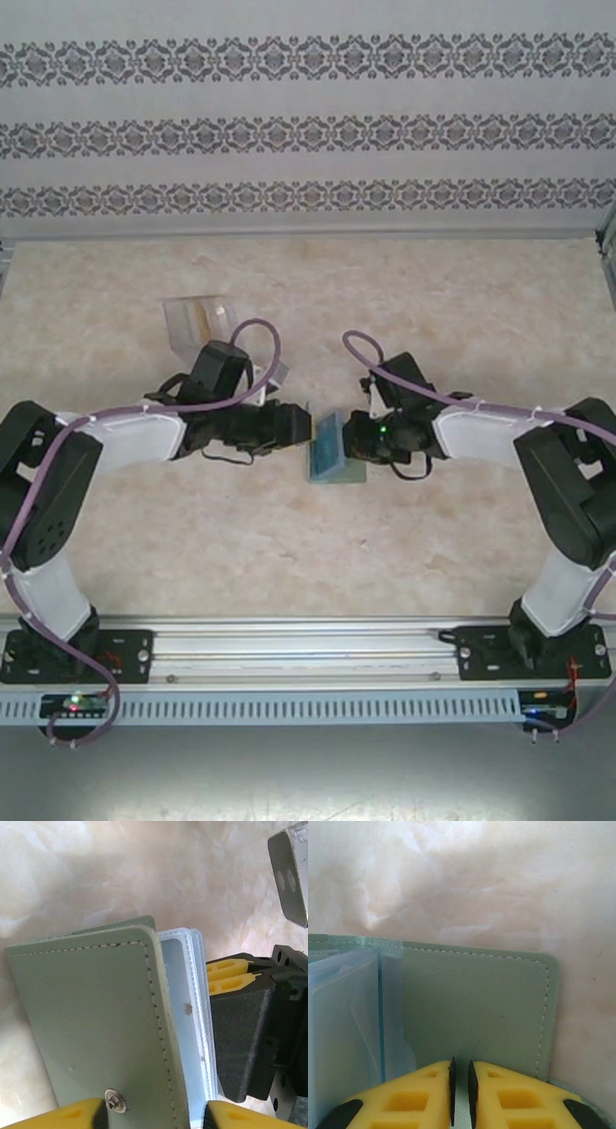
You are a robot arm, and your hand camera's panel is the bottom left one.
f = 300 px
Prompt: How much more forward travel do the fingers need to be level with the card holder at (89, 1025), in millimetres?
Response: 12

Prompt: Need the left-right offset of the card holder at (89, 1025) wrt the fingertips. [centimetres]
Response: left by 2.1

